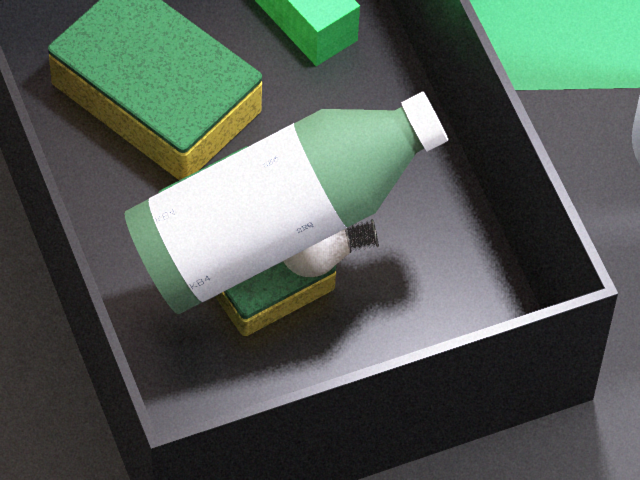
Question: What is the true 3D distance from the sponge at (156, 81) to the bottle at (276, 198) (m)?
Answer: It comes to 0.16 m.

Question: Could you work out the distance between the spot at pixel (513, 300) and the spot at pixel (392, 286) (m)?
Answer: Around 0.07 m, point to point.

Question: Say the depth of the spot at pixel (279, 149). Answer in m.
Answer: 1.51 m.

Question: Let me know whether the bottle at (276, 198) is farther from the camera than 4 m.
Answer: no

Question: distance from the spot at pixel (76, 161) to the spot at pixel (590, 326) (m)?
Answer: About 0.34 m apart.

